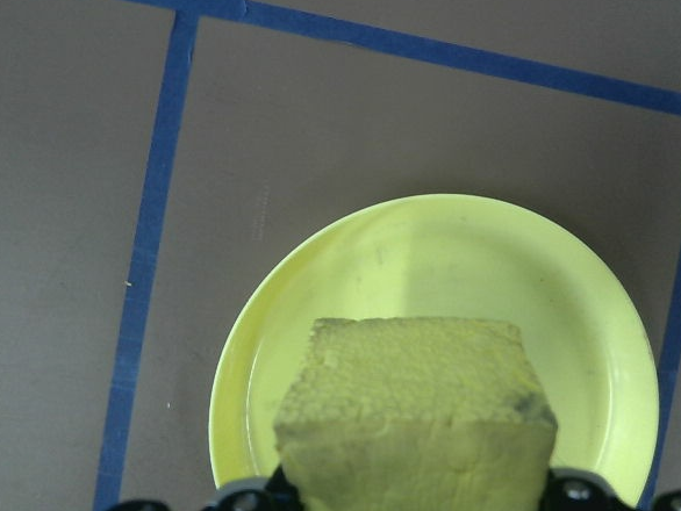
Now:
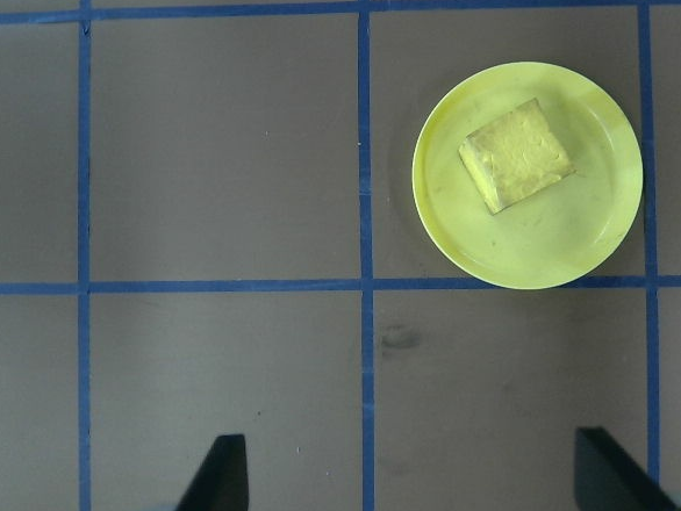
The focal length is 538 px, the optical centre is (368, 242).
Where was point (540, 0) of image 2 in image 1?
[538, 72]
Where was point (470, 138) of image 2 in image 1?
[342, 347]
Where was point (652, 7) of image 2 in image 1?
out of view
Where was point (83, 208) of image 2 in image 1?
out of view
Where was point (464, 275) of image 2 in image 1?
out of view
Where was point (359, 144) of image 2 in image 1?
[129, 284]
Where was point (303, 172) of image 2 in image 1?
out of view
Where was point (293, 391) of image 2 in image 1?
out of view
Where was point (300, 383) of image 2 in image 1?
out of view
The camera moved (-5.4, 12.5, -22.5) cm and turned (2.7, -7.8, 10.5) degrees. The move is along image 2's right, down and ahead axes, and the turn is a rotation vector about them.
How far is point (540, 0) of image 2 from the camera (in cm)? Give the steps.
In image 1: (538, 72)
Lens distortion: small
Without the rotation = (538, 72) rotated by (-2.7, 7.8, -10.5) degrees = (585, 56)
Shift in y = 56 - 0 = 56 px
Pixels from centre = 56 - 242 = -186 px
Depth = (focal length * move down - pixels from centre * move ahead) / shift = (538 * 12.5 - (-186) * (-22.5)) / 56 = (6725 - 4185) / 56 = 2540 / 56 = 45.4 cm
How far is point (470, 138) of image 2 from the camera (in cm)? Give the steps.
In image 1: (342, 347)
Lens distortion: small
Without the rotation = (342, 347) rotated by (-2.7, 7.8, -10.5) degrees = (437, 370)
Shift in y = 370 - 138 = 232 px
Pixels from centre = 370 - 242 = 128 px
Depth = (focal length * move down - pixels from centre * move ahead) / shift = (538 * 12.5 - 128 * (-22.5)) / 232 = (6725 - (-2880)) / 232 = 9605 / 232 = 41.4 cm
